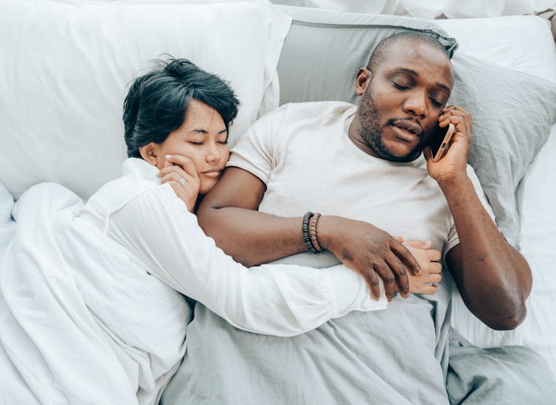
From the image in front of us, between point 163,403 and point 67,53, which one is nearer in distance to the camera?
point 163,403

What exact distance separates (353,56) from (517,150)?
59cm

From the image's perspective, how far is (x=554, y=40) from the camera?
169 cm

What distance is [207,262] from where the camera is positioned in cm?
104

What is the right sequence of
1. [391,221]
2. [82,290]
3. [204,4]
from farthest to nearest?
[204,4], [391,221], [82,290]

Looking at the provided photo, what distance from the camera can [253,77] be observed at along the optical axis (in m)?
1.46

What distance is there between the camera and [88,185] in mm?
1448

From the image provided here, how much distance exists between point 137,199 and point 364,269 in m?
0.56

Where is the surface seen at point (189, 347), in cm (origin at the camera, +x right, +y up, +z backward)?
(-21, -35, -110)

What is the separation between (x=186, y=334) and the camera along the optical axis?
1.13m

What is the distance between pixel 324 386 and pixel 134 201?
604mm

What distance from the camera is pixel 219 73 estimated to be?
1.43 m

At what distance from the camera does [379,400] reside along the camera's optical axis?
1.00m

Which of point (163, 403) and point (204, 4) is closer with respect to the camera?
point (163, 403)

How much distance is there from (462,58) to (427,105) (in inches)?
12.0

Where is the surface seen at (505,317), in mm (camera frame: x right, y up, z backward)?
(563, -286, -1124)

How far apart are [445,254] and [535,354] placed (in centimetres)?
33

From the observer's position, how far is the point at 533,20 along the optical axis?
1644 mm

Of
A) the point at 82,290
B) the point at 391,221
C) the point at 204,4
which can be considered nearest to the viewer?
the point at 82,290

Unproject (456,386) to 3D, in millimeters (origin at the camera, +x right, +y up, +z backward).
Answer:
(445, -458, -1132)

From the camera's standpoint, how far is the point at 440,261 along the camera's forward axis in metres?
1.30

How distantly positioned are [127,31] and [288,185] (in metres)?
0.71

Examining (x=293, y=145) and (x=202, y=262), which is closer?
(x=202, y=262)
